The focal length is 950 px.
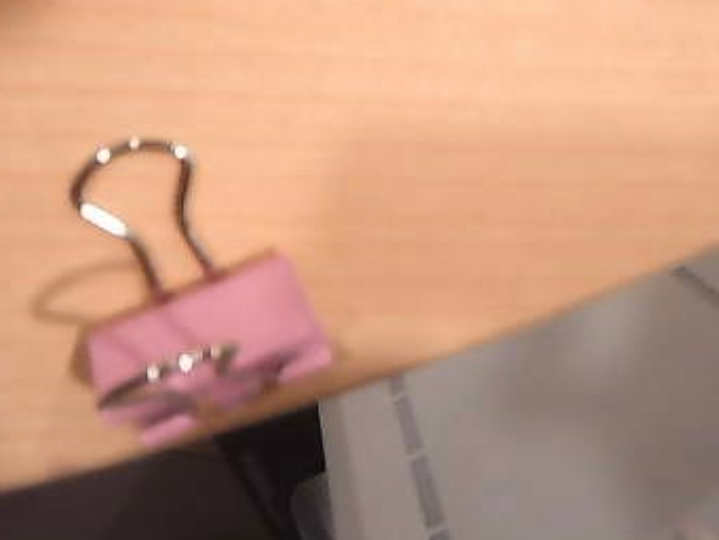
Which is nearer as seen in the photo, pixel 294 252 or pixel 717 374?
pixel 294 252

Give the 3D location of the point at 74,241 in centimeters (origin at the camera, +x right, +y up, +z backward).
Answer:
(-3.3, 0.3, -11.3)

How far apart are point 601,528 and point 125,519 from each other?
84.4cm

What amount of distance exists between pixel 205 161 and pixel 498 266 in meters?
0.041

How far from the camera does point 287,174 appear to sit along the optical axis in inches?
4.47

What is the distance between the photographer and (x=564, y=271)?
0.129 m

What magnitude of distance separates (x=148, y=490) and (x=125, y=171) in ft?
3.684

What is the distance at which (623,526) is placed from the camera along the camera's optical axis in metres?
0.467

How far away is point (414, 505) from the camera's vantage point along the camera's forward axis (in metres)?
0.532

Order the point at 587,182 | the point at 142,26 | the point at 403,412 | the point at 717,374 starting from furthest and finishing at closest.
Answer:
the point at 403,412, the point at 717,374, the point at 587,182, the point at 142,26

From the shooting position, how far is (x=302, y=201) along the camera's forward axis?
11.6 centimetres

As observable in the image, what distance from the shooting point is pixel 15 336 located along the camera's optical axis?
11.7cm

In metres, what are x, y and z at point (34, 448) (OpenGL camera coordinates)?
(-0.041, -0.022, -0.126)

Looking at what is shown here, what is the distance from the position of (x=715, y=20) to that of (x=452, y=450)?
0.459 meters

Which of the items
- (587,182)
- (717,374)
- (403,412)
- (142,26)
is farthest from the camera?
(403,412)

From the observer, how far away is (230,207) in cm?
11.4

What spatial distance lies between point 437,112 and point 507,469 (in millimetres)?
436

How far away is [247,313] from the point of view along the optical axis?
11.8 centimetres

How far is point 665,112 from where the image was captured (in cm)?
12.0

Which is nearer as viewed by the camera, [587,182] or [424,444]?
[587,182]

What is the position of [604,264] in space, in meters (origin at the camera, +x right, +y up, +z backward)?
(0.033, 0.001, -0.130)

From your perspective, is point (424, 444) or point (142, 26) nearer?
point (142, 26)

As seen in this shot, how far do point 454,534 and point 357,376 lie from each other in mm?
395
